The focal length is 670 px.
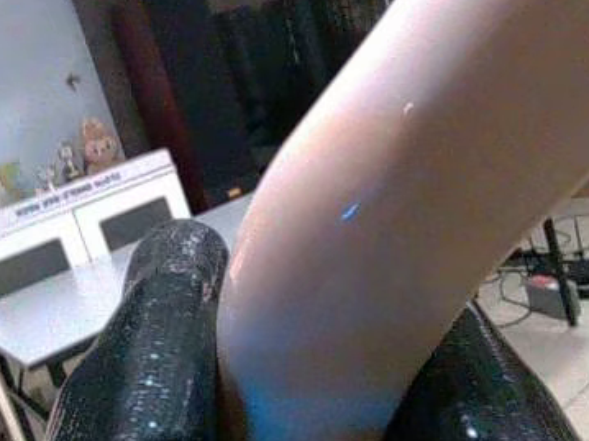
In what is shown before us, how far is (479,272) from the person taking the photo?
6.2 centimetres

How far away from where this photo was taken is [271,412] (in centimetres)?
6.4

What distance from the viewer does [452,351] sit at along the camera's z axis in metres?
0.07

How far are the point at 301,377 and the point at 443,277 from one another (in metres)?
0.02

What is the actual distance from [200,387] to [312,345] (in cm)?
1.1

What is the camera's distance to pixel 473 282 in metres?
0.06

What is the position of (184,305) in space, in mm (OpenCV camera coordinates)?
(-12, 9, 70)

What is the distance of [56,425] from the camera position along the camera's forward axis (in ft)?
0.19

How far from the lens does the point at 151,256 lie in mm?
87

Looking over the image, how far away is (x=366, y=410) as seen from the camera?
2.54 inches

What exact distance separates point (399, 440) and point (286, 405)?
0.040ft

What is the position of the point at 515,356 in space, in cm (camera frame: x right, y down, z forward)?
(2.2, 1.4, 7.0)

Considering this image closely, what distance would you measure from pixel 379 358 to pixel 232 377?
1.4cm

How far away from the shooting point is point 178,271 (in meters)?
0.08

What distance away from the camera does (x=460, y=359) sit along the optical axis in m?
0.07

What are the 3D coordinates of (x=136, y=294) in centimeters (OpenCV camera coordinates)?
(-1.8, 0.8, 7.4)
